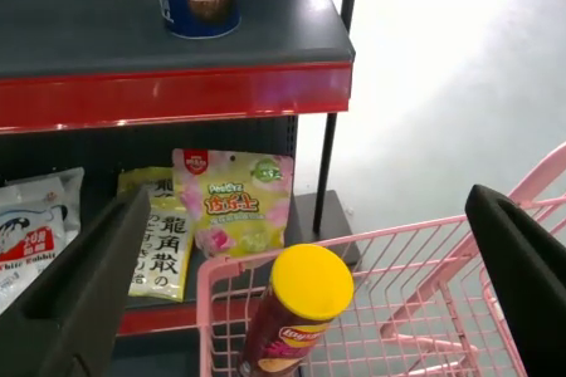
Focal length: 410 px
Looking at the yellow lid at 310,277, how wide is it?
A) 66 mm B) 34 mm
A
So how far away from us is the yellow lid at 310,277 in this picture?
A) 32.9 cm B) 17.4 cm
A
